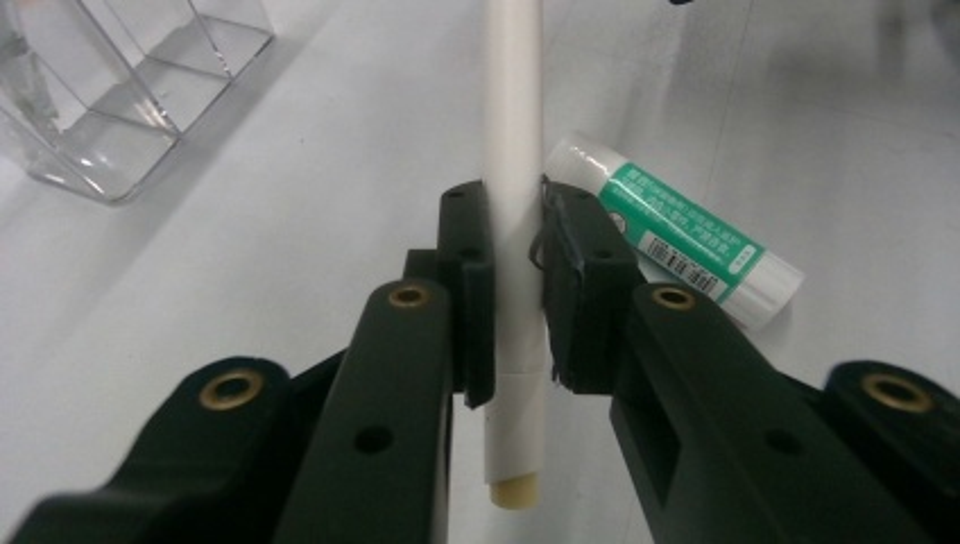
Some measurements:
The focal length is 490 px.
At its longest, the glue stick at x=707, y=255 measures roughly 10 centimeters.
Relative to the camera, the glue stick at x=707, y=255 sits at a depth of 17 centimeters.
